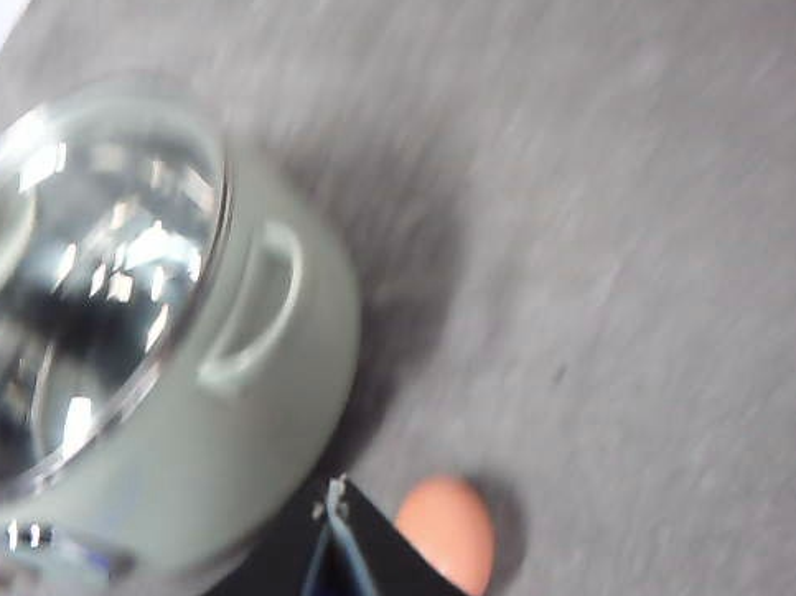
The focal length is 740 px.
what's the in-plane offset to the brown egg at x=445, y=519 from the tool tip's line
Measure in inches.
1.9 inches right, 4.2 inches down

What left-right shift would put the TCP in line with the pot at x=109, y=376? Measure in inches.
5.6 inches left

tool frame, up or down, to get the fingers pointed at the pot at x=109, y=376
down

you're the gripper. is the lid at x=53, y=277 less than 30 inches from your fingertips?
yes

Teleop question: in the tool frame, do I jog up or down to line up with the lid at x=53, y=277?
down

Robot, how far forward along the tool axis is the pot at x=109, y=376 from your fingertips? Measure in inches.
12.7 inches

